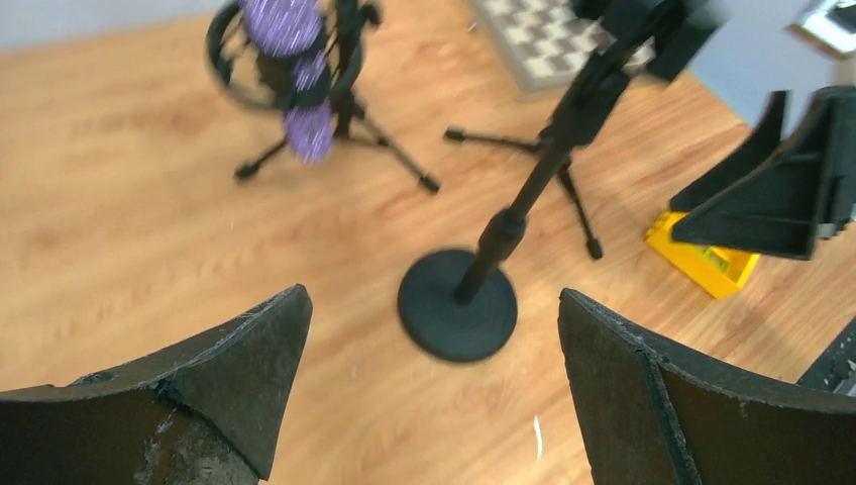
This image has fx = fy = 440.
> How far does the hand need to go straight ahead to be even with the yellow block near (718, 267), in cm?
About 19.8 cm.
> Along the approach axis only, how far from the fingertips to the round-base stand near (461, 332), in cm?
Roughly 9.7 cm.
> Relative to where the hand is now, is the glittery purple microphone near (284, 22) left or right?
left
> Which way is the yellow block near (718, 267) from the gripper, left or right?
right
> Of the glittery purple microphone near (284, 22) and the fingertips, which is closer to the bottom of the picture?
The fingertips are nearer the bottom of the picture than the glittery purple microphone near (284, 22).
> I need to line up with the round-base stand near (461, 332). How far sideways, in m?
0.023 m to the right, roughly.
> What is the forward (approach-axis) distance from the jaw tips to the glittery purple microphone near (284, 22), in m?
Approx. 0.168 m.
